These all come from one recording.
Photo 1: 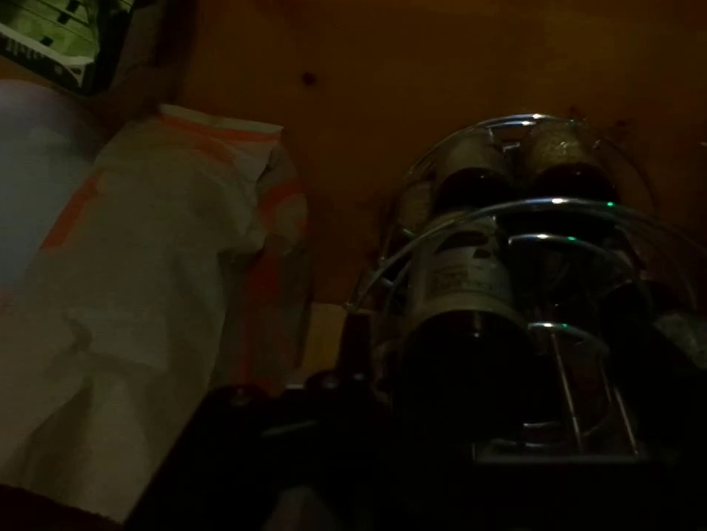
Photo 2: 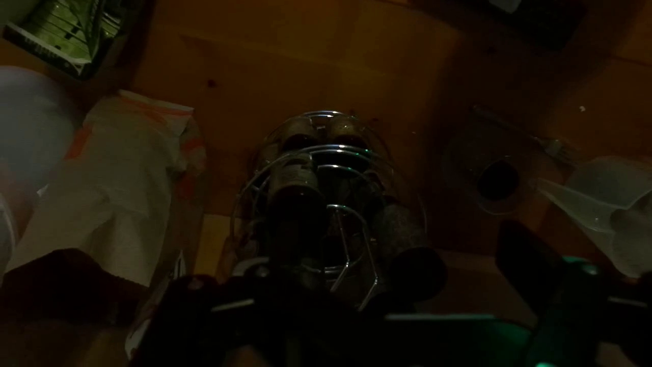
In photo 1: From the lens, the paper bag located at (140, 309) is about 210 mm away.
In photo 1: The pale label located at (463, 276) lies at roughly 188 mm from the camera.
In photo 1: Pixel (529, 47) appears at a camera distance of 331 mm.
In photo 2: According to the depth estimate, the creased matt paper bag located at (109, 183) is 267 mm from the camera.
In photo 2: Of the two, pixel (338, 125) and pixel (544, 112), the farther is pixel (544, 112).
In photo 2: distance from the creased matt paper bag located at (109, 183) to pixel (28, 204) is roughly 118 mm
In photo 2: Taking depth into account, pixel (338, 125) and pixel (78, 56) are 264 mm apart.
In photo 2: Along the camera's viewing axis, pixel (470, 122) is 492 mm out.
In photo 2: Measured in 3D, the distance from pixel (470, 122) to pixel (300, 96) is 226 mm.
